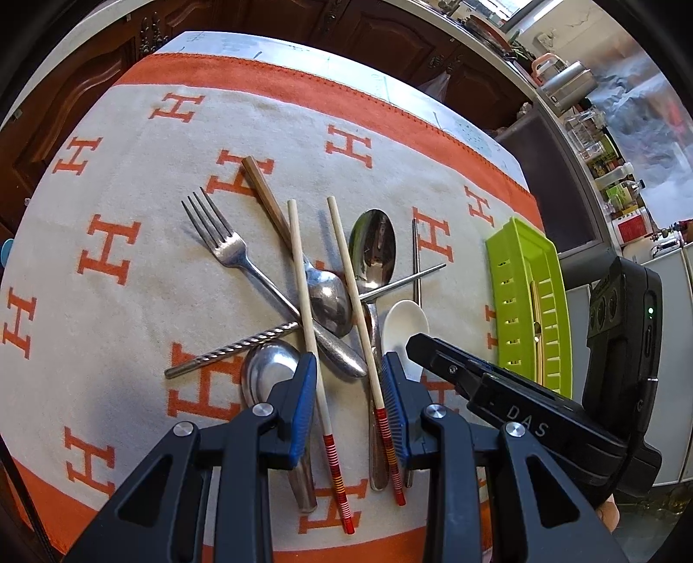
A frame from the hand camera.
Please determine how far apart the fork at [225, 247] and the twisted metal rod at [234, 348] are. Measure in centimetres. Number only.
6.5

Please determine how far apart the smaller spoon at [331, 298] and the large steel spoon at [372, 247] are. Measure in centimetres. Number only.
4.5

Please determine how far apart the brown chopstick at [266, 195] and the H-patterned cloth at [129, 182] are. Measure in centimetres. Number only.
11.3

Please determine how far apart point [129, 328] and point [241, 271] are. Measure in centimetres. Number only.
8.4

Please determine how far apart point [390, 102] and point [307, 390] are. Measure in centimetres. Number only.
35.7

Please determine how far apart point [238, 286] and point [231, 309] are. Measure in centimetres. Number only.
1.6

